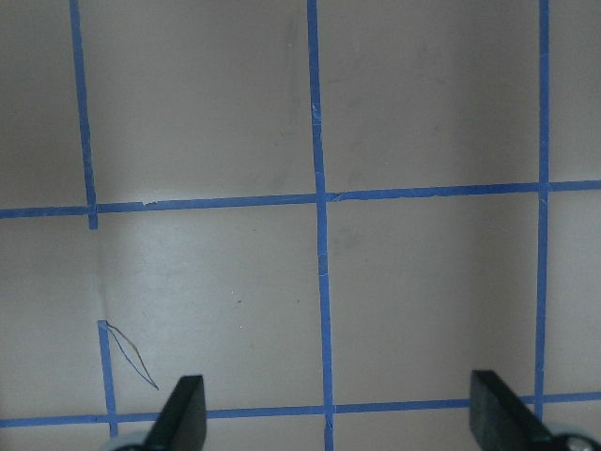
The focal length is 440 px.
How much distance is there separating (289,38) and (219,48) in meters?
0.073

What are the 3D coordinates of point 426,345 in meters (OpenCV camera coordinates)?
(0.139, 0.133, 0.487)

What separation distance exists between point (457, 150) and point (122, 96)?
1.164 feet

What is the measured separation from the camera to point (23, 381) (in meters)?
0.493

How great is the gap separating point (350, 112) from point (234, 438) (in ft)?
1.272

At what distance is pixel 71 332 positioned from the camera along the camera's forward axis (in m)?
0.485

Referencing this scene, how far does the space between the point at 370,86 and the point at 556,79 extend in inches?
7.60

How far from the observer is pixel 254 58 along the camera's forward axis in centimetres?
44.8

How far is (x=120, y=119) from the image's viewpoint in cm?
45.6

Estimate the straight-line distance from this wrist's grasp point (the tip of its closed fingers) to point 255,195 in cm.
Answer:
32.5

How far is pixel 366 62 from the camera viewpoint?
0.449m

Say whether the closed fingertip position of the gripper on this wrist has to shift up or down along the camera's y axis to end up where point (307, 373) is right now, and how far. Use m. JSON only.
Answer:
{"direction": "down", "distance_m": 0.109}

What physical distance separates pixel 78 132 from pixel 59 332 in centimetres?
22.1

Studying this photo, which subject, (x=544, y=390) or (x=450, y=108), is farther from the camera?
(x=544, y=390)

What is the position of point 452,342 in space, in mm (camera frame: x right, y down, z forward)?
(167, 130, 486)

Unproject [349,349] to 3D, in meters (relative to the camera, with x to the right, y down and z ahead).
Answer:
(0.053, 0.139, 0.488)

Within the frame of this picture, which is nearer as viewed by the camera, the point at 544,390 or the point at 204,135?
the point at 204,135

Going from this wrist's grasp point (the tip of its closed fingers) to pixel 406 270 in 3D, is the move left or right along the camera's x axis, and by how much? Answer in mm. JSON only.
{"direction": "right", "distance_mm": 101}

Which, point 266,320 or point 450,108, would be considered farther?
point 266,320

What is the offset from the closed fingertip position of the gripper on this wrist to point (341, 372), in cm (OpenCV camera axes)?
(3.2, 10.8, 33.1)

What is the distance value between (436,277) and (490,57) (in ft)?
0.774

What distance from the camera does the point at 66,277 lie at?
0.477m

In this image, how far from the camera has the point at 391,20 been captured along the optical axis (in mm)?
444

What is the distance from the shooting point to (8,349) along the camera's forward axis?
19.21 inches

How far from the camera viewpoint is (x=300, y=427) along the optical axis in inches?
19.67
